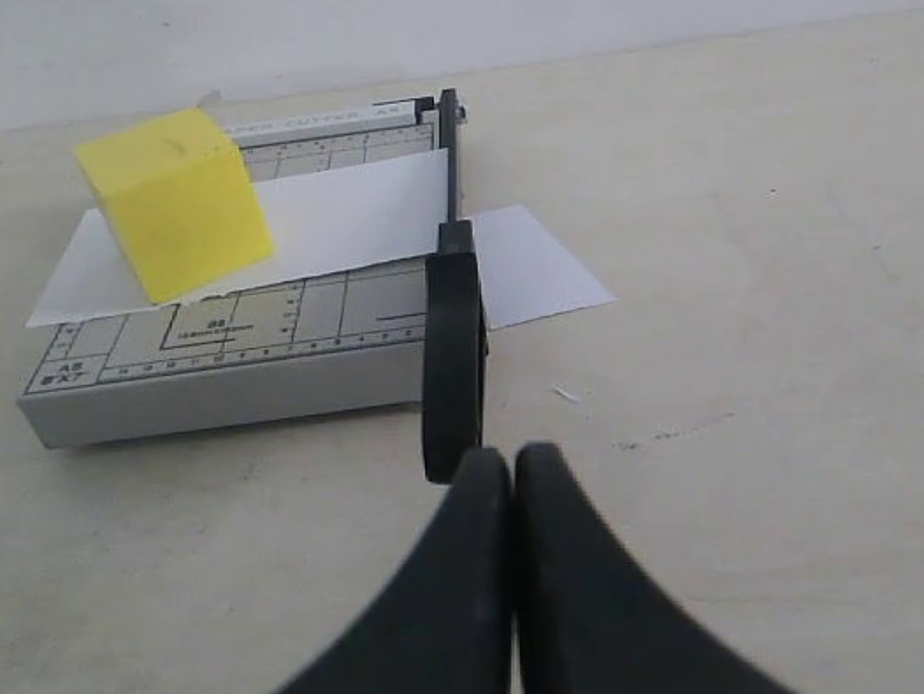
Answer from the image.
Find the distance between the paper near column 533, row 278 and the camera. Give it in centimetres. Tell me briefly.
44.9 cm, roughly.
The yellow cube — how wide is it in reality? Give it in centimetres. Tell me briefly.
Roughly 6.2 cm.
